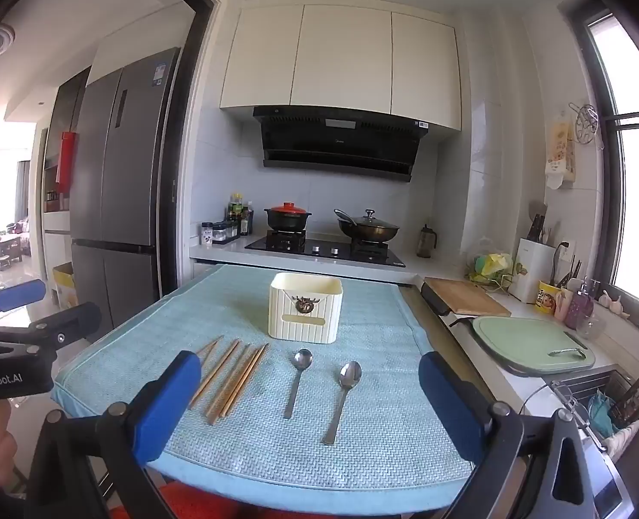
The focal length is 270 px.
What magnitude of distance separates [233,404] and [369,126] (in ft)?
4.450

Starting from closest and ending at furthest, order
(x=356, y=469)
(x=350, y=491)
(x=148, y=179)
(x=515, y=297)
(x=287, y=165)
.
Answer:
(x=350, y=491)
(x=356, y=469)
(x=515, y=297)
(x=148, y=179)
(x=287, y=165)

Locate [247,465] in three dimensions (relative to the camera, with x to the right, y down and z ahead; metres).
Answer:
(-0.091, 0.264, 0.255)

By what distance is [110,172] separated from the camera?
1030 millimetres

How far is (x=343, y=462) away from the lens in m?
0.276

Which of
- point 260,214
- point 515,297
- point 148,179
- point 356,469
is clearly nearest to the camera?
point 356,469

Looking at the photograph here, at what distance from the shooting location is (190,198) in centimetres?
107.7

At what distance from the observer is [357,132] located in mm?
1319

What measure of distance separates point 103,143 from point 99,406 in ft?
4.714

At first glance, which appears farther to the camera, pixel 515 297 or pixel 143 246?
pixel 143 246

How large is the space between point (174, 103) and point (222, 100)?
314mm

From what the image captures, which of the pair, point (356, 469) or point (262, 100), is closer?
point (356, 469)

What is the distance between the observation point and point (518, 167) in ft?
2.870

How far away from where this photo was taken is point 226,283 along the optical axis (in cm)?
90.1

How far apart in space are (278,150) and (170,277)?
918mm

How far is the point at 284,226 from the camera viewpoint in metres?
1.342

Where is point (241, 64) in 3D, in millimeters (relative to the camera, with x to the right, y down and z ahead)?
(-409, -1070, 1106)

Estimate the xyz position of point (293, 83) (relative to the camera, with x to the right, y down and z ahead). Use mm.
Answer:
(-120, -893, 1121)

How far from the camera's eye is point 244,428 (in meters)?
0.314

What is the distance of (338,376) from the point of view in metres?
0.477

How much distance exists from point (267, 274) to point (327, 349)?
550 millimetres

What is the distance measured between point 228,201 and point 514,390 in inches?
63.37

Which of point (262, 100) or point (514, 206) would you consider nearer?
point (514, 206)
